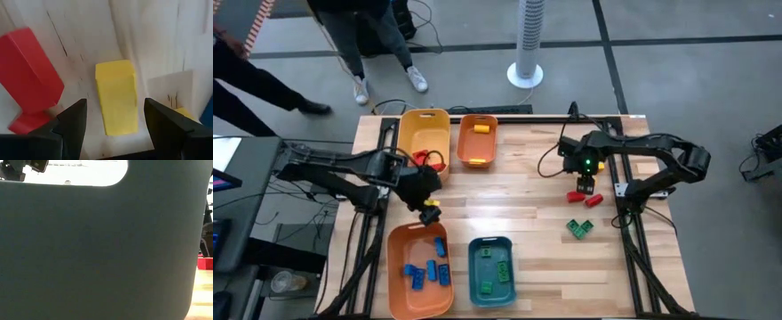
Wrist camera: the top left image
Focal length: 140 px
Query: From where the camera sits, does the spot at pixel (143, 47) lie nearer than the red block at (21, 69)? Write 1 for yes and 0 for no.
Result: 0
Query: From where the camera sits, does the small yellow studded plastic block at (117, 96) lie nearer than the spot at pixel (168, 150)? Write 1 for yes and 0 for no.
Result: 0
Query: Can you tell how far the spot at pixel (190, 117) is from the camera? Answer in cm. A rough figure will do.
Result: Depth: 15 centimeters.
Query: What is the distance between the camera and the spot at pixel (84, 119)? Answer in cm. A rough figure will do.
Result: Approximately 9 centimeters.
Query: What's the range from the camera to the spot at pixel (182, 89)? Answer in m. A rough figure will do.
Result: 0.14 meters from the camera.
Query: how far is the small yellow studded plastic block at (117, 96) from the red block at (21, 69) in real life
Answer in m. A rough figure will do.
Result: Roughly 0.07 meters in a straight line.
